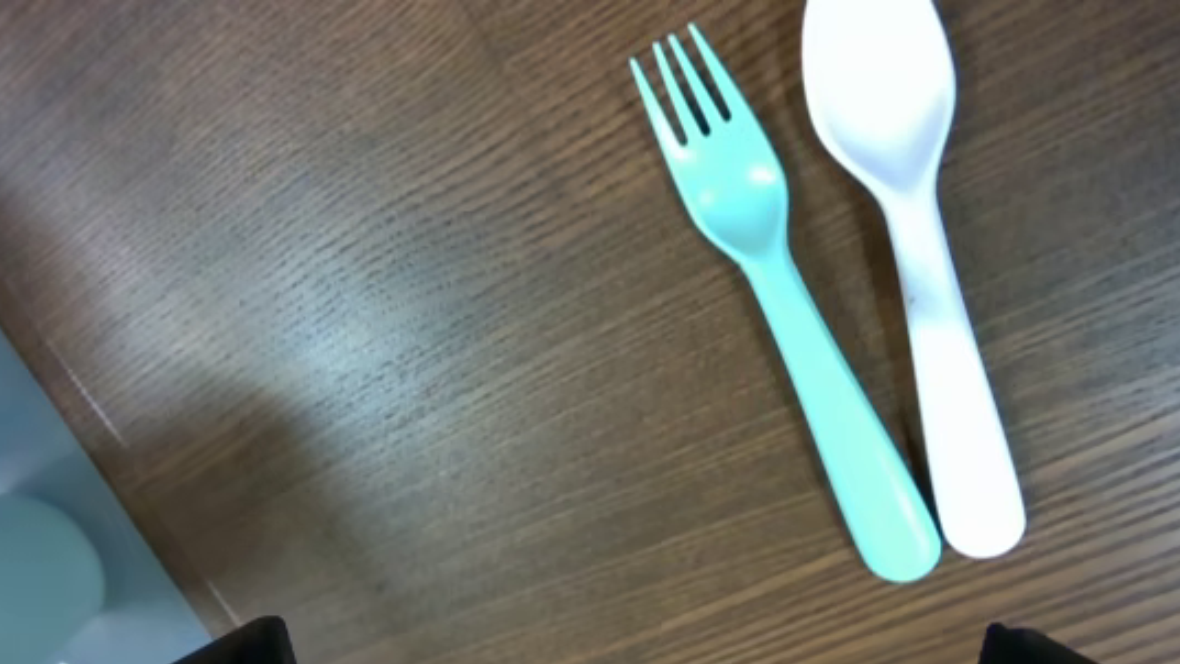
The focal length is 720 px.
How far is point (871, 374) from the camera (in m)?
0.20
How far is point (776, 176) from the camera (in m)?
0.18
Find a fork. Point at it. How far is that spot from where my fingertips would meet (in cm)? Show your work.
Where the fingertips would meet: at (653, 655), depth ≈ 9.5 cm
Fork: at (721, 161), depth ≈ 17.7 cm
Forward = object depth − fingertip depth = 17.7 − 9.5 = 8.2 cm
Right of the fingertips ≈ 1.7 cm
Down from the fingertips ≈ -9.2 cm
Straight-line distance = √(forward² + right² + down²) = √(8.2² + 1.7² + (-9.2)²) = 12.4 cm
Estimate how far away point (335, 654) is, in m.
0.26
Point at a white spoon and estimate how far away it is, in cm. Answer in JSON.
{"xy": [877, 67], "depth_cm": 16.3}
